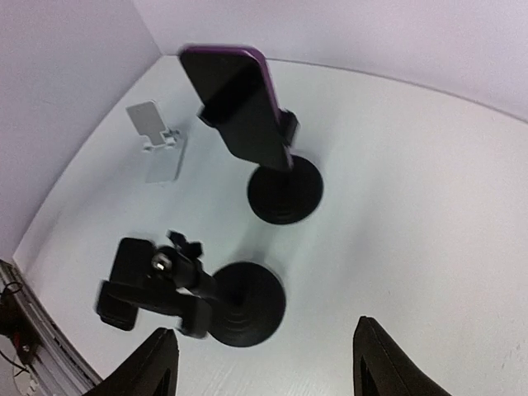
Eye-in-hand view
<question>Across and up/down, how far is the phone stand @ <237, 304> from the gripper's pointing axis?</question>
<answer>2.4 cm to the left, 18.4 cm down.</answer>
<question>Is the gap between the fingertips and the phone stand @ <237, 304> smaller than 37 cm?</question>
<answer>Yes.</answer>
